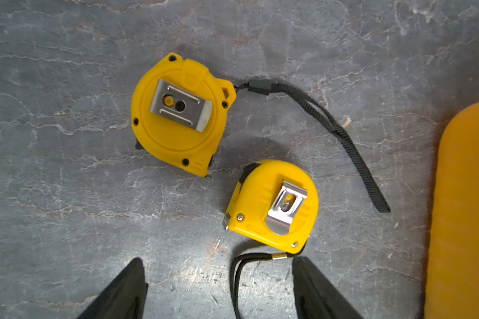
**Estimate how far the small tape measure at 181,103 sits to the left or right of the gripper tips. Roughly is fine.**
2 cm left

**What forward advance puts the fingertips level with the small tape measure at 181,103? Roughly is fine.**
6 cm

**Camera frame question: should the TCP go up or down to point at the small tape measure at 181,103?**
up

